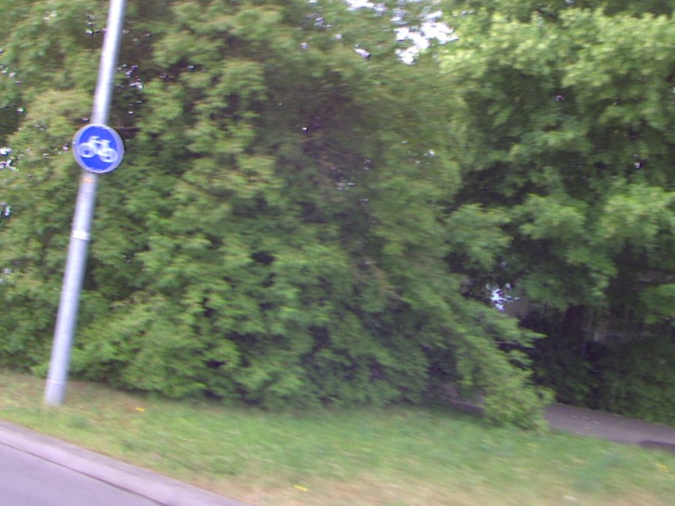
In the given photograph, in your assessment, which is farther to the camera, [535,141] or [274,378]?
[535,141]

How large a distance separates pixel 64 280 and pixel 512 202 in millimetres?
7331

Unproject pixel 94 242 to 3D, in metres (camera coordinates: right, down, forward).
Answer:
(-2.42, -0.10, 7.33)

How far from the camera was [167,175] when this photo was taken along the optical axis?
8.64 m

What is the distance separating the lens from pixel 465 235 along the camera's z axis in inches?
357

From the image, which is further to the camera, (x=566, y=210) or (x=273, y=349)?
(x=566, y=210)

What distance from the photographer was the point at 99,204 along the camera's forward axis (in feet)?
24.1

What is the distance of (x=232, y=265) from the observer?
6822mm

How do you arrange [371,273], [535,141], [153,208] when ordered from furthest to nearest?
[535,141]
[371,273]
[153,208]

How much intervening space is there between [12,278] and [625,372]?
11.3m

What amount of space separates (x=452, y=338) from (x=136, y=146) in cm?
458

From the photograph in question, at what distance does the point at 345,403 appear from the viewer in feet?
28.3

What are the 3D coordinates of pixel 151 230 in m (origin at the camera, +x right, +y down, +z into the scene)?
(-1.88, -0.22, 7.43)

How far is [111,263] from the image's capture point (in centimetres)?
706

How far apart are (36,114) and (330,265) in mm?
3061

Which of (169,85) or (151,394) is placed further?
(169,85)

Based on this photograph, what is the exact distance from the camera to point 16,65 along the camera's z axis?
8036 millimetres

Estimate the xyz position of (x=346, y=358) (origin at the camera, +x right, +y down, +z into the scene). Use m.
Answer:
(0.10, 1.21, 8.87)

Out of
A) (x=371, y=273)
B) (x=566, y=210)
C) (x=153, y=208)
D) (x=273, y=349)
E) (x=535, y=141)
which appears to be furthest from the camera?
(x=535, y=141)

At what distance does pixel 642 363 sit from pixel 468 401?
5.12 meters

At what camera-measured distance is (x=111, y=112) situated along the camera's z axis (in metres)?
7.51

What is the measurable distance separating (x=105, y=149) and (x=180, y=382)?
2.30m

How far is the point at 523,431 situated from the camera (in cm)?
932
